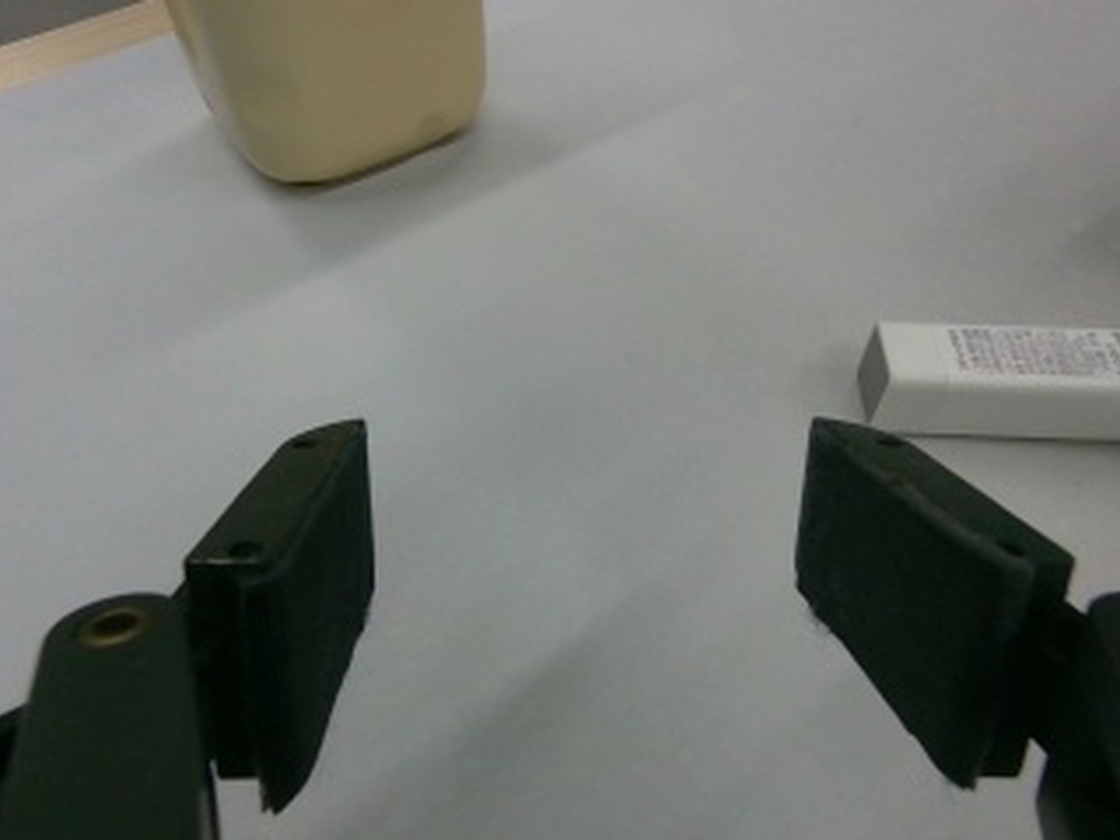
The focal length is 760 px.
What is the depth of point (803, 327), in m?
0.20
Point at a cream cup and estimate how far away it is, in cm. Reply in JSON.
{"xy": [334, 78], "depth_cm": 21.6}
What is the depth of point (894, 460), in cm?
8.8
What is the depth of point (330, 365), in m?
0.20
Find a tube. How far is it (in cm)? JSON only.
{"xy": [1069, 383], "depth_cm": 15.9}
